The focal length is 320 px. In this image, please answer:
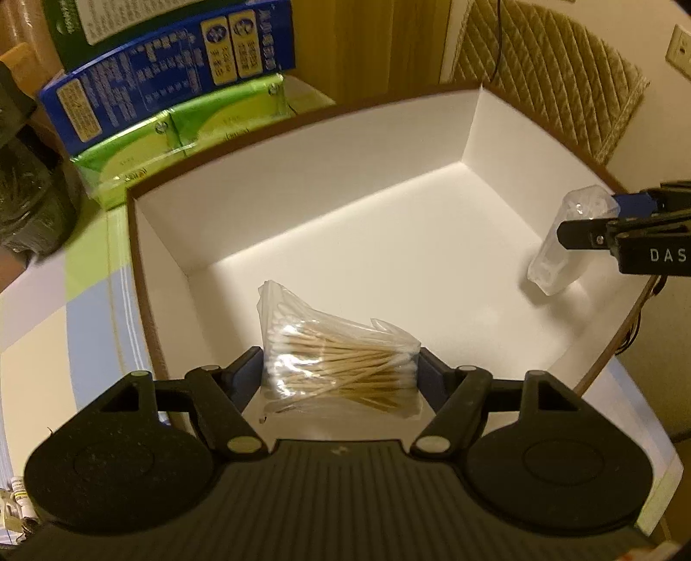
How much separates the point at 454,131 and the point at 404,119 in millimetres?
80

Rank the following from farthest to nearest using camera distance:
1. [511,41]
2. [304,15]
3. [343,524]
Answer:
1. [511,41]
2. [304,15]
3. [343,524]

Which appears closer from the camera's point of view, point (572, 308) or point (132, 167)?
point (572, 308)

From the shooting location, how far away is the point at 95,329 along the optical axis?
24.6 centimetres

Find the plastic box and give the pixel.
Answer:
[562,250]

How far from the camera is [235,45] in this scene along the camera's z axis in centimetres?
25.1

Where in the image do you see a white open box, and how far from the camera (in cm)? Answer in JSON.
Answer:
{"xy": [302, 194], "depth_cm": 27.3}

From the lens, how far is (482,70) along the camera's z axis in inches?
21.78

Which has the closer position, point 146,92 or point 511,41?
point 146,92

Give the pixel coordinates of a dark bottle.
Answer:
[26,194]

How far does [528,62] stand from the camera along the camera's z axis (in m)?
0.457

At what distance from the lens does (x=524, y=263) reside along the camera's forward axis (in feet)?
0.909

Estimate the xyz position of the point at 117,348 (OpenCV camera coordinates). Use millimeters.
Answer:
(-201, 65, 238)

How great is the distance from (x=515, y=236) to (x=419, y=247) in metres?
0.108

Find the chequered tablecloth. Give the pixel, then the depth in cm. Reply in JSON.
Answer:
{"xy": [65, 324], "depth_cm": 24.6}

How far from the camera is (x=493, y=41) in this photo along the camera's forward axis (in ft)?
1.588

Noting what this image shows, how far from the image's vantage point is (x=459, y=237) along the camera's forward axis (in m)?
0.294

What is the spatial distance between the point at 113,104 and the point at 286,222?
0.227 m

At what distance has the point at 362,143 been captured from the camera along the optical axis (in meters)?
0.258

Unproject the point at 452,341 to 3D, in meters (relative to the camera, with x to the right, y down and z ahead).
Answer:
(0.090, 0.052, 0.242)

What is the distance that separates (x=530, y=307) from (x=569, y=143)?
0.154 meters
